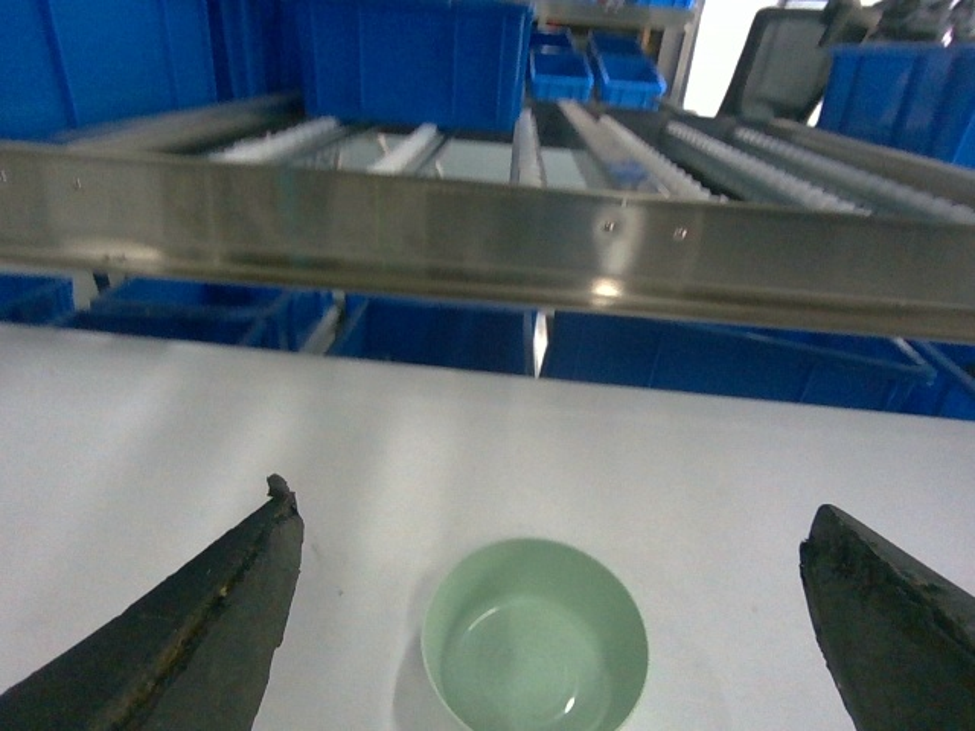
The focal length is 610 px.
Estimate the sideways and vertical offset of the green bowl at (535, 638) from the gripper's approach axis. 0.3 in to the right; 9.7 in down
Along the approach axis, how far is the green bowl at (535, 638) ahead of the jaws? 6.3 in
